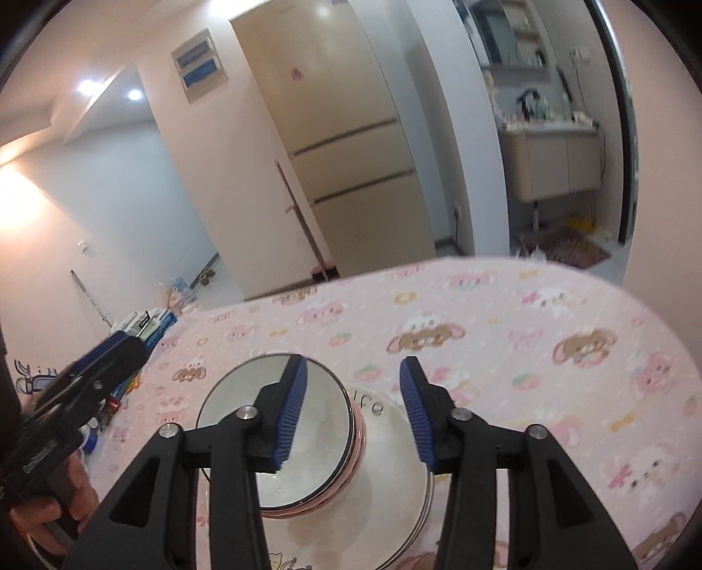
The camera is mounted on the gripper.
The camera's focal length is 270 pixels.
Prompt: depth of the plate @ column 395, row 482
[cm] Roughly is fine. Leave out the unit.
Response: 18

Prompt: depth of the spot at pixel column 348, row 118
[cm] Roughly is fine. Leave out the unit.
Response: 97

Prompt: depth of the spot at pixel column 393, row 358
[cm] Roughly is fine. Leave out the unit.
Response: 32

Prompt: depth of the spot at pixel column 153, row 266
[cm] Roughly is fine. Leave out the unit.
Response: 245

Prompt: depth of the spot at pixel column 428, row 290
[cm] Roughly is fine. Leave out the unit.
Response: 41

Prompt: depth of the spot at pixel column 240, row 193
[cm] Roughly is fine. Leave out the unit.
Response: 163

